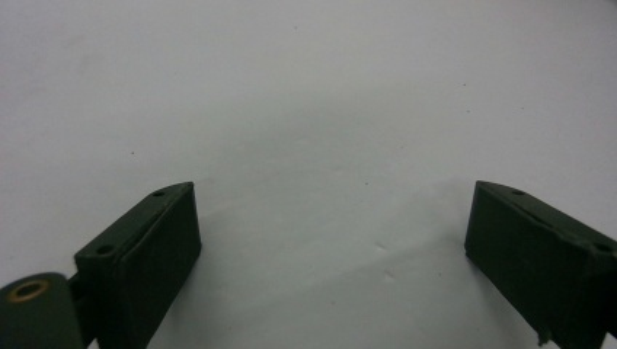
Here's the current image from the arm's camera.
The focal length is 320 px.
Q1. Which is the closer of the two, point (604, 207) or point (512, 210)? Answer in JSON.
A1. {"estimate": "point (512, 210)"}

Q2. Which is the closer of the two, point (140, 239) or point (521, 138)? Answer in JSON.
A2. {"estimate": "point (140, 239)"}

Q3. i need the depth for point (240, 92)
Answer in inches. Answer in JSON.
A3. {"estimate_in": 6.2}

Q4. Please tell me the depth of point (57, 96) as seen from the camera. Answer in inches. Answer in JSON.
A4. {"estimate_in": 6.0}

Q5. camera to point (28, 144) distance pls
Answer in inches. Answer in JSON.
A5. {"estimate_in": 5.5}

